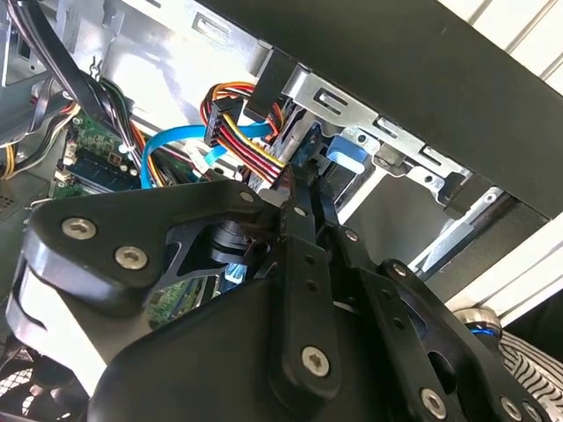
camera range to pixel (x=385, y=300): 9 cm
viewer distance to pixel (x=444, y=274): 16 cm
pixel (x=505, y=207) camera distance: 14 cm
pixel (x=505, y=207) to pixel (x=271, y=82) straight line: 11 cm
measured depth of pixel (x=398, y=301): 10 cm
range to pixel (x=271, y=82): 12 cm
